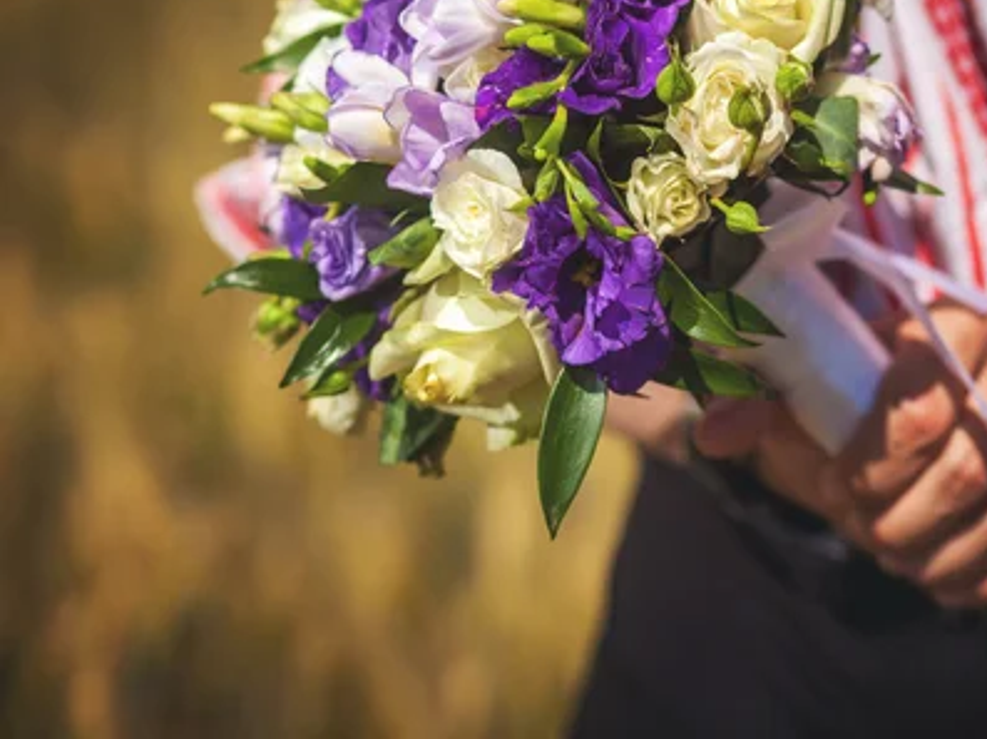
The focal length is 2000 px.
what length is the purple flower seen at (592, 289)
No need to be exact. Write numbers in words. sixty-six millimetres
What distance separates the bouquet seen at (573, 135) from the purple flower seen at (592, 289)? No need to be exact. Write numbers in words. fifty-two millimetres
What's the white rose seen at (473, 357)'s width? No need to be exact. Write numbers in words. fifty-seven millimetres
